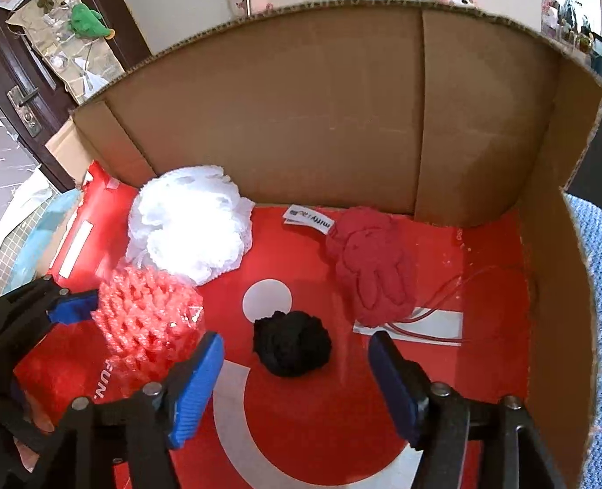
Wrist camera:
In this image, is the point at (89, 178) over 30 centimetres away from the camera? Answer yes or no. No
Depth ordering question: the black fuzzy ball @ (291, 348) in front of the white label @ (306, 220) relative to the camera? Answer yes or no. Yes
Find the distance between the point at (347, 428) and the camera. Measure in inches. About 4.5 inches
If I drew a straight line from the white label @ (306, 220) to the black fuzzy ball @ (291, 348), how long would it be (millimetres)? About 81 millimetres
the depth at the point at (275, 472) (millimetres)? About 106 millimetres
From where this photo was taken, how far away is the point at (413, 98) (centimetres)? About 10.7 centimetres
